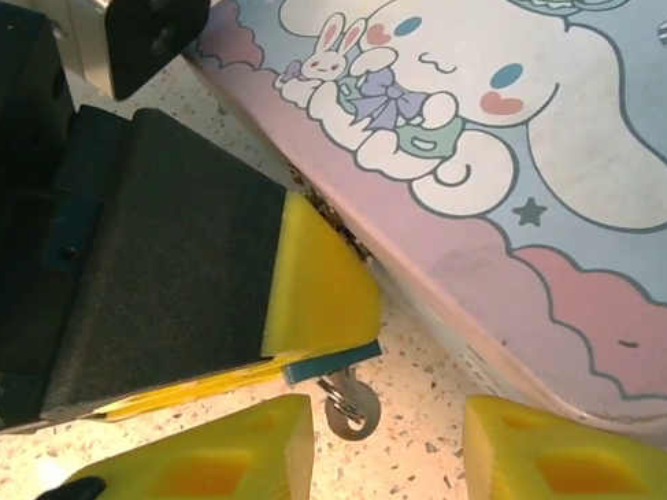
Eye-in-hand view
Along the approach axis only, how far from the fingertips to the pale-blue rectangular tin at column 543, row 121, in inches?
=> 1.6 in
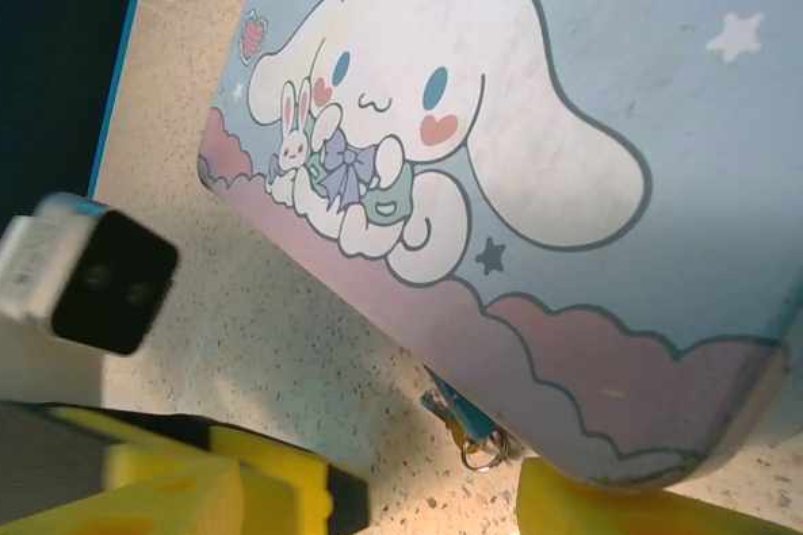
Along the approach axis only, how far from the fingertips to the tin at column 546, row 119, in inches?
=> 0.6 in
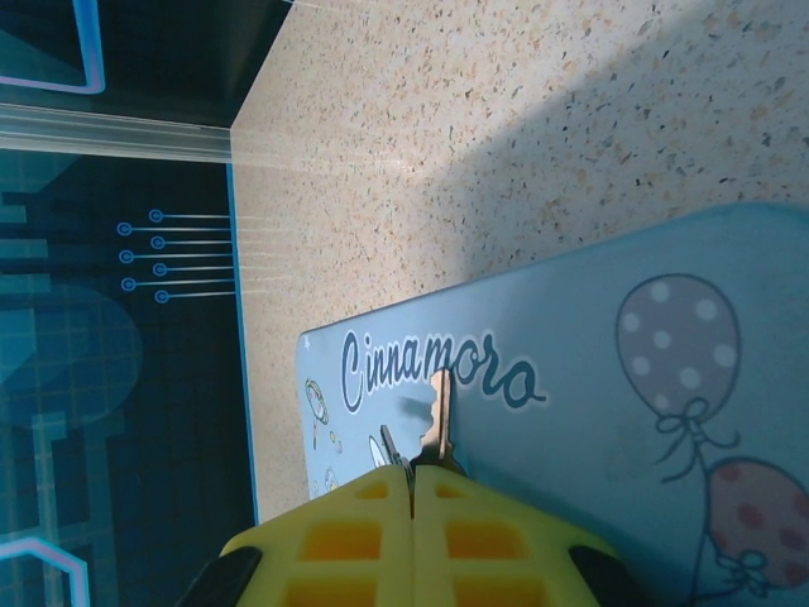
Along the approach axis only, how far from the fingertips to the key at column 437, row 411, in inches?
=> 0.6 in
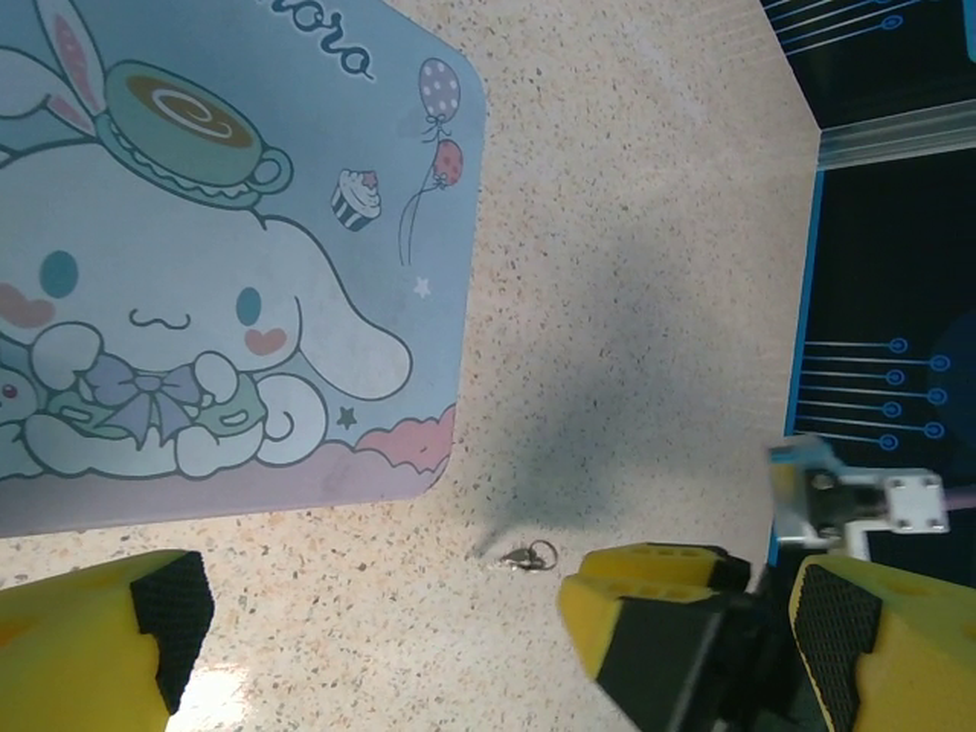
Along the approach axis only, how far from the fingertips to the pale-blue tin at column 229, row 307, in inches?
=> 1.9 in
